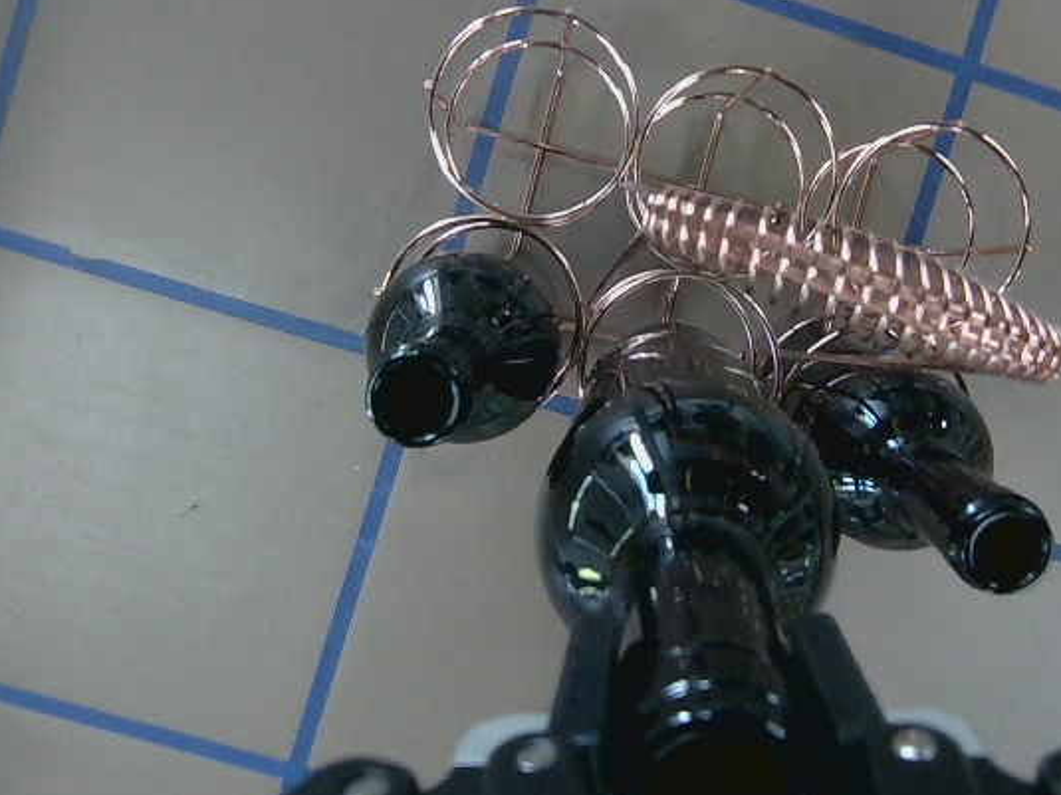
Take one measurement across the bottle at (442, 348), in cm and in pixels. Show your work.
Actual size ≈ 7.0 cm
Edges: (365, 351), (560, 345)
Apparent size = sqrt((560 - 365)^2 + (351 - 345)^2) = 195 px
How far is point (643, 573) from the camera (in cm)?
16.7
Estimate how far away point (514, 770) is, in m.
0.109
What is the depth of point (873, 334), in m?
0.183
